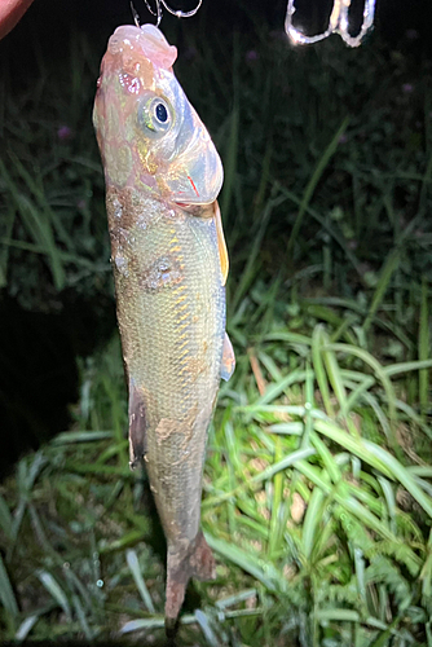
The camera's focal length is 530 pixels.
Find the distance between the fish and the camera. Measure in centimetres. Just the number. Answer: 18.9
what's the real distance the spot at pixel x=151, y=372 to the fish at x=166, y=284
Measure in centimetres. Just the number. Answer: 3.4
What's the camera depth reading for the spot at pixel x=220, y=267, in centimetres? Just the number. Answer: 19.8
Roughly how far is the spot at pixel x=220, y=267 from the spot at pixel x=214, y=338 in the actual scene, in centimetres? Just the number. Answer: 2.7
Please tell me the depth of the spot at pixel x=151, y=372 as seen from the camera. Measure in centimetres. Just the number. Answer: 19.7
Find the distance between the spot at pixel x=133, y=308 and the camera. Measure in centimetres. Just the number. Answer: 19.1
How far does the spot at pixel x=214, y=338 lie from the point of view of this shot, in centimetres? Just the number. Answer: 20.1
